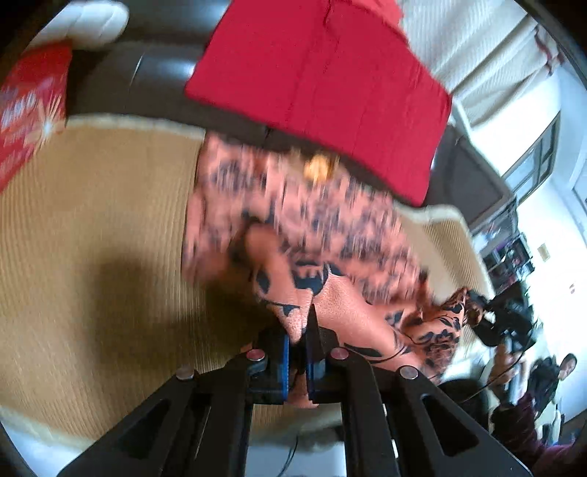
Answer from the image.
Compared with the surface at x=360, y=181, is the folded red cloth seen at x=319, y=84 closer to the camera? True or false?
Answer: True
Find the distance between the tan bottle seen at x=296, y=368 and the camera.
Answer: Tan bottle not visible
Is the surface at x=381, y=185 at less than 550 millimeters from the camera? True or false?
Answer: False
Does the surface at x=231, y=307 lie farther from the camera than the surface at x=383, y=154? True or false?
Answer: False
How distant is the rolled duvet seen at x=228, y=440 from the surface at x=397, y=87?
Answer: Can't see any rolled duvet
